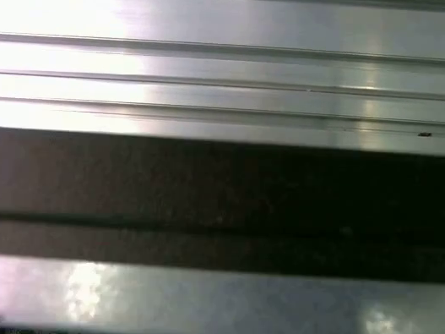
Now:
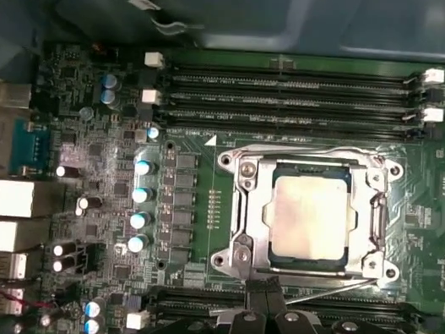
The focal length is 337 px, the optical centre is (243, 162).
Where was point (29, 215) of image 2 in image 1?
out of view
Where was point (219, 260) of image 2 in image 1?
out of view
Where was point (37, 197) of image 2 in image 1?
out of view
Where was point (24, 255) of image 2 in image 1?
out of view
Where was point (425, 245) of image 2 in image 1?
out of view
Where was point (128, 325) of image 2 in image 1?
out of view
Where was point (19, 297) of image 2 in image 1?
out of view
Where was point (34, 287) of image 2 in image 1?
out of view
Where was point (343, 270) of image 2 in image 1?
out of view
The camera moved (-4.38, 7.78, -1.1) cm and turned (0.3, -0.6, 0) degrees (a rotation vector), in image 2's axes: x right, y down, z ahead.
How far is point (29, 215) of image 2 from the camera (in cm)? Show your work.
Match in image 1: out of view, so can't triangulate
Depth ≈ 15.9 cm
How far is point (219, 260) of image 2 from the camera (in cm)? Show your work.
Match in image 1: out of view, so can't triangulate
Depth ≈ 18.5 cm
